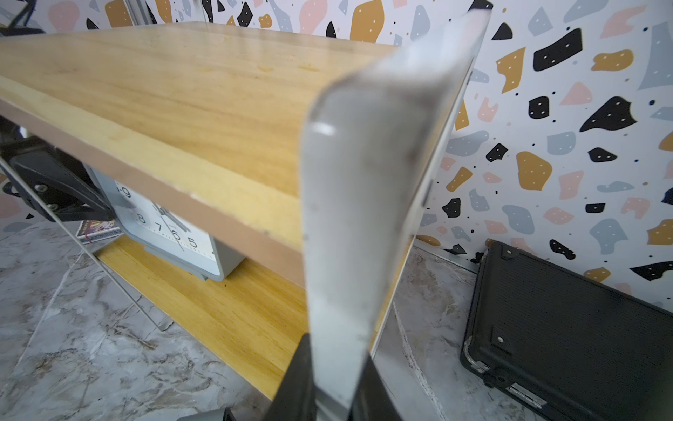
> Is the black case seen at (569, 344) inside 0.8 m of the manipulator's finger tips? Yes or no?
yes
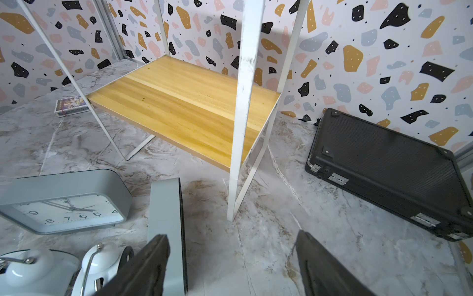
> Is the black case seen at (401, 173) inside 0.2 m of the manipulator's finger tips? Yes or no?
no
